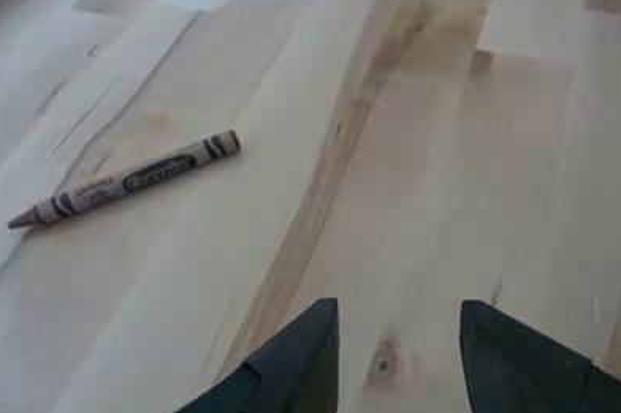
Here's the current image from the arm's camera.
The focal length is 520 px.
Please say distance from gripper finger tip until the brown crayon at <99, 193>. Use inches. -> around 5.6 inches
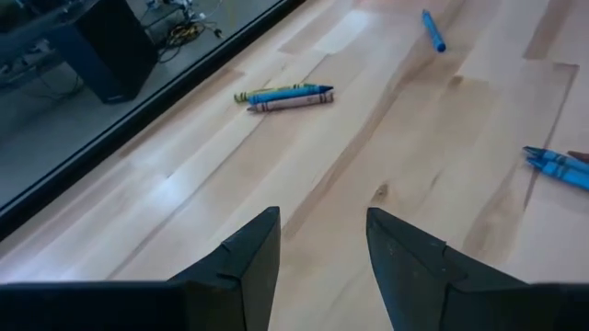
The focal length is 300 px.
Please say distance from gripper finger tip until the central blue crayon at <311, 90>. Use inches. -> around 8.7 inches
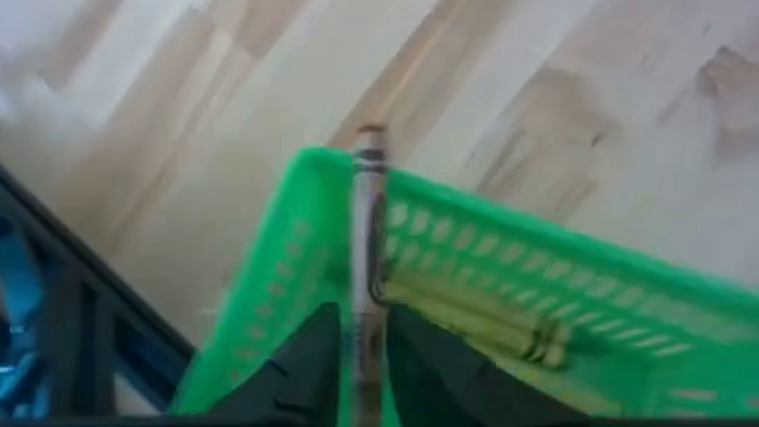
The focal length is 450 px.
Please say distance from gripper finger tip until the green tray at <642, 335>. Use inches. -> around 3.8 inches
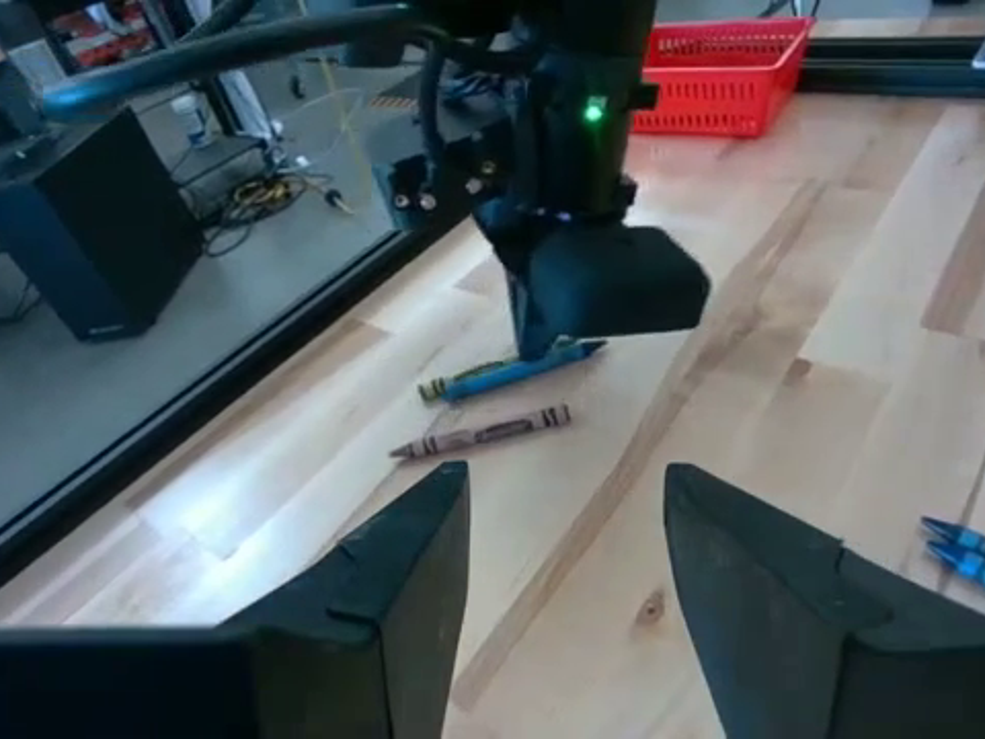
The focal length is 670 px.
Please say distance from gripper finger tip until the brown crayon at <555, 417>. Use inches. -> around 8.7 inches
